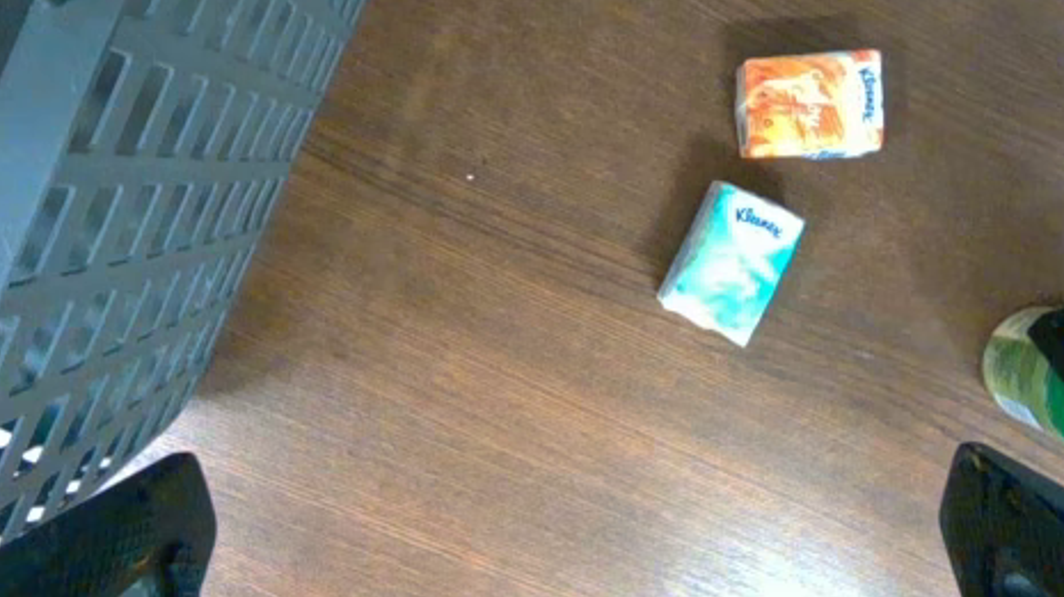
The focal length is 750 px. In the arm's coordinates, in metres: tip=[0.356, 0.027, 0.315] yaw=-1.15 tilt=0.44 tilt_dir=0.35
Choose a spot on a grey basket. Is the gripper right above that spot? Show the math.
Grey basket: at (56, 236)
Spot straight below the gripper: (563, 281)
Gap right in the image ≈ -0.136 m
Gap up in the image ≈ 0.029 m
Image right, in the arm's axes = (cos(yaw), sin(yaw)) = (cos(-1.15), sin(-1.15)) = (0.408, -0.913)
Image up, in the arm's axes = (-sin(yaw), cos(yaw)) = (0.913, 0.408)
Move = gap right · image right + gap up · image up = -0.136 · (0.408, -0.913) + 0.029 · (0.913, 0.408) = (-0.029, 0.136) m
Target = tip + move = (0.356, 0.027) + (-0.029, 0.136) = (0.327, 0.163) m
Length of the move = √((-0.029)² + 0.136²) = 0.139 m
Lined up (within 0.02 m)? 0.139 ≥ 0.02, so no
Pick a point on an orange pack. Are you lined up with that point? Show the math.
Orange pack: at (813, 110)
Spot straight below the gripper: (563, 281)
Gap right in the image ≈ 0.132 m
Gap up in the image ≈ 0.093 m
Image right, in the arm's axes = (cos(yaw), sin(yaw)) = (cos(-1.15), sin(-1.15)) = (0.408, -0.913)
Image up, in the arm's axes = (-sin(yaw), cos(yaw)) = (0.913, 0.408)
Move = gap right · image right + gap up · image up = 0.132 · (0.408, -0.913) + 0.093 · (0.913, 0.408) = (0.139, -0.083) m
Target = tip + move = (0.356, 0.027) + (0.139, -0.083) = (0.495, -0.056) m
Length of the move = √(0.139² + (-0.083)²) = 0.162 m
Lined up (within 0.02 m)? 0.162 ≥ 0.02, so no
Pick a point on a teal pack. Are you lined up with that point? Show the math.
Teal pack: at (735, 252)
Spot straight below the gripper: (563, 281)
Gap right in the image ≈ 0.090 m
Gap up in the image ≈ 0.018 m
Image right, in the arm's axes = (cos(yaw), sin(yaw)) = (cos(-1.15), sin(-1.15)) = (0.408, -0.913)
Image up, in the arm's axes = (-sin(yaw), cos(yaw)) = (0.913, 0.408)
Move = gap right · image right + gap up · image up = 0.090 · (0.408, -0.913) + 0.018 · (0.913, 0.408) = (0.053, -0.075) m
Target = tip + move = (0.356, 0.027) + (0.053, -0.075) = (0.409, -0.048) m
Length of the move = √(0.053² + (-0.075)²) = 0.092 m
Lined up (within 0.02 m)? 0.092 ≥ 0.02, so no
